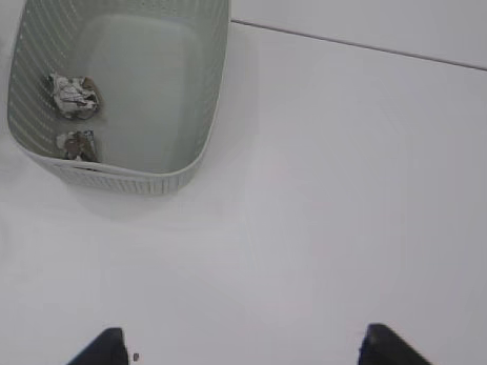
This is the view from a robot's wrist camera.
Estimate the sideways and vertical offset of the basket at (153, 55) from the gripper's line of sight. I need it in centimetres. Use signs: + is right and down. Answer: (-7.7, -2.2)
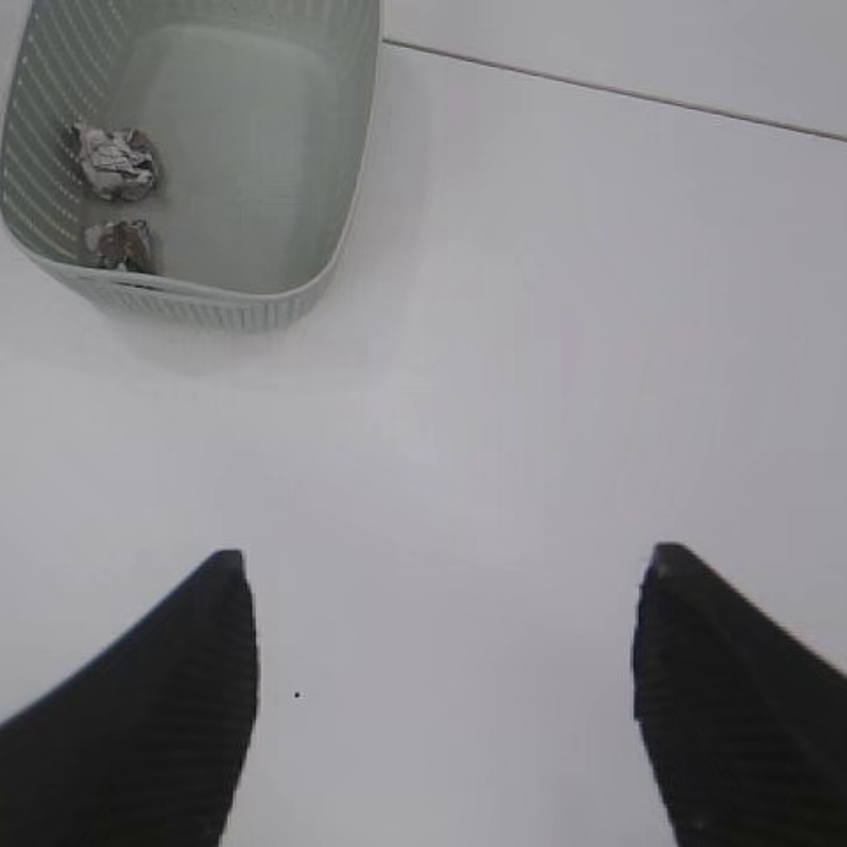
Estimate the sideways and vertical offset of the basket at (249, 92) from the gripper's line of sight. I need it in centimetres. Positive means right and down. Answer: (-10.2, -2.2)
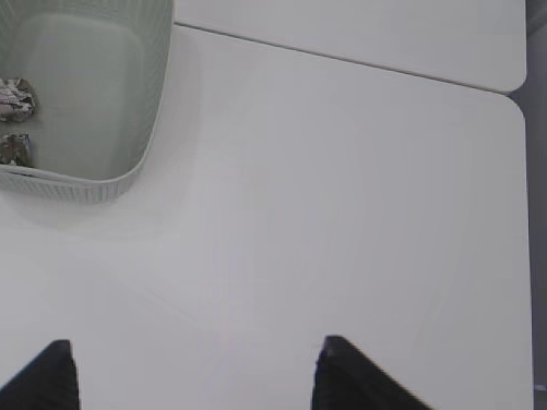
Estimate the sideways and vertical offset of the basket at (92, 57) from the gripper's line of sight. I need it in centimetres. Positive means right and down. Answer: (-8.7, -2.2)
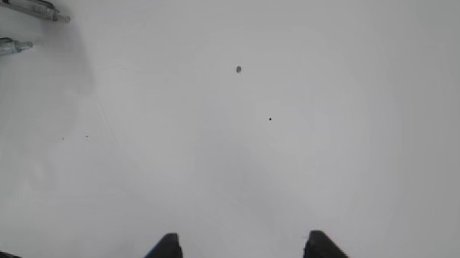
Estimate the sideways and vertical offset of the grey pen at (9, 46) from the gripper's line of sight. I need it in centimetres. Count right and down as positive. Answer: (-20.9, -2.9)
